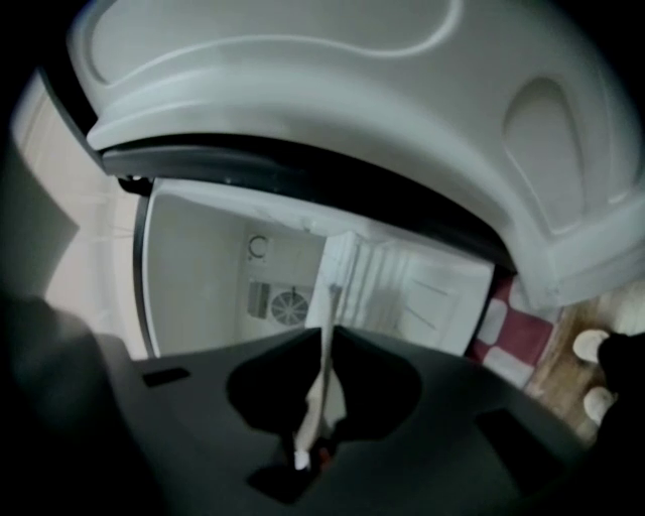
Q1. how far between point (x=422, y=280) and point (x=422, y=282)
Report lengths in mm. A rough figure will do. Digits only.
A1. 4

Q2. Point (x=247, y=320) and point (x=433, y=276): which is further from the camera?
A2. point (x=247, y=320)

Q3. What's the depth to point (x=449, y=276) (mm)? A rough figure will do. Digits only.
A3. 209

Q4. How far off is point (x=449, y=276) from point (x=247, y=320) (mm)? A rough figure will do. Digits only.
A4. 422

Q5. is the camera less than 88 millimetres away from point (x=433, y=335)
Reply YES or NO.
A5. NO.

